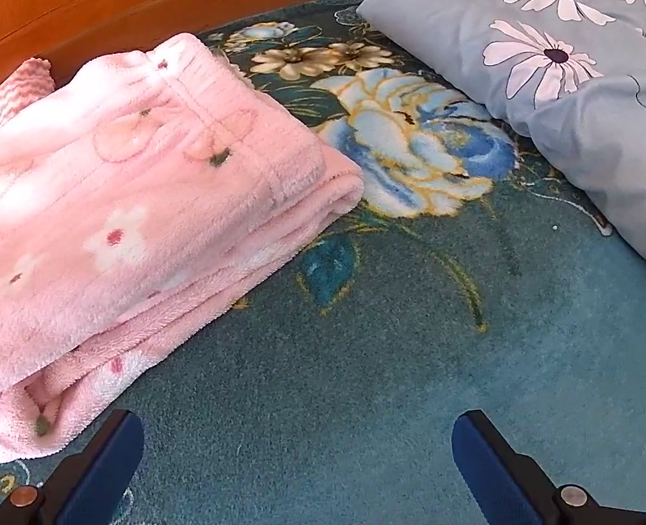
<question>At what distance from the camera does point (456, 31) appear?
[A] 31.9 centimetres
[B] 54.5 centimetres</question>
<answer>A</answer>
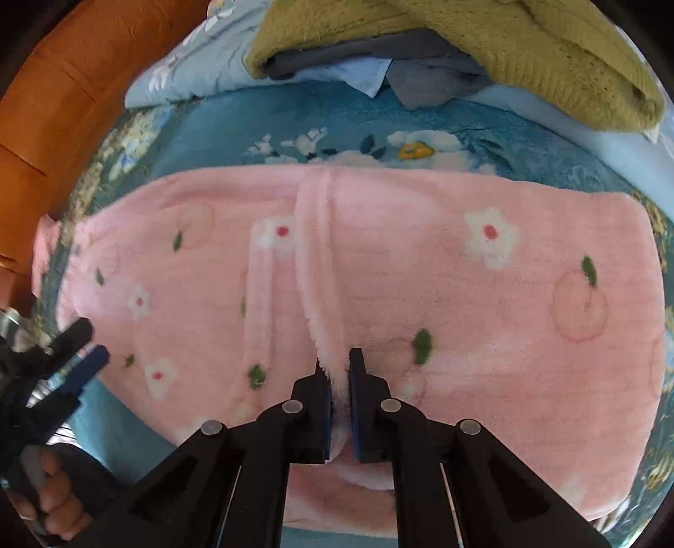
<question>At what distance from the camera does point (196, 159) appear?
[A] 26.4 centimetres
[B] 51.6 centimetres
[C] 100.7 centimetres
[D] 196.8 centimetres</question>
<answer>A</answer>
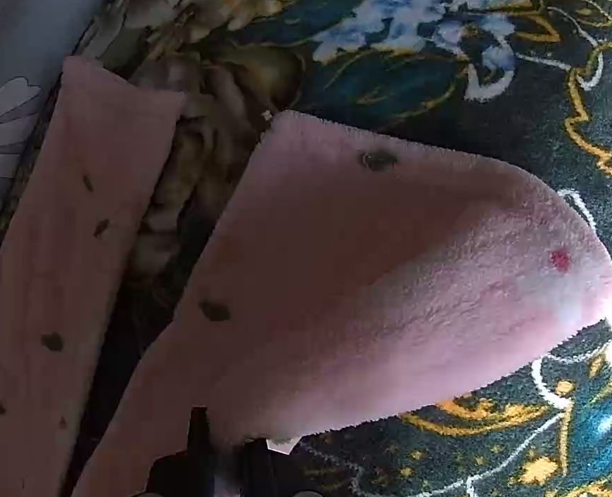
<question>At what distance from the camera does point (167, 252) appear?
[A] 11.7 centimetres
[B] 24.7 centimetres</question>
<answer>B</answer>
